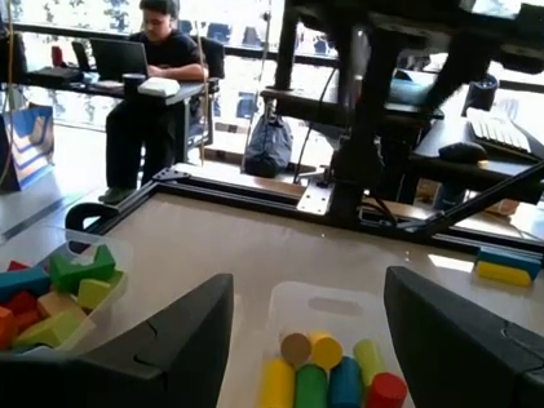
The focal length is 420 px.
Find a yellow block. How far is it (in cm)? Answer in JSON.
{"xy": [275, 393], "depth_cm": 37.6}
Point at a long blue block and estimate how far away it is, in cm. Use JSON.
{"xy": [345, 375], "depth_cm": 39.9}
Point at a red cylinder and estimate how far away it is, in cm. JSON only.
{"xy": [388, 387], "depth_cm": 35.3}
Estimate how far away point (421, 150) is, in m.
1.026
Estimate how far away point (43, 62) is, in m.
2.371
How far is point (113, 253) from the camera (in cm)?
47.4
